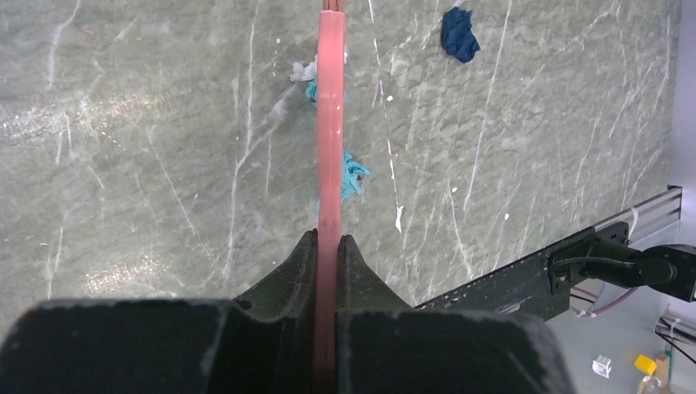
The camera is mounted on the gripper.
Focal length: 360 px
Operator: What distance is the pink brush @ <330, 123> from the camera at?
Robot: Around 134 mm.
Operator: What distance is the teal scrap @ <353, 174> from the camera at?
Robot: Around 352 mm.
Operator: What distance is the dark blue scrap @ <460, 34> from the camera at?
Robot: Around 389 mm.
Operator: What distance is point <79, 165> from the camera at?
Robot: Around 271 mm.
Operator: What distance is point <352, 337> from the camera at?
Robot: Around 35 mm.
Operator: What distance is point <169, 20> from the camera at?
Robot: Around 280 mm.
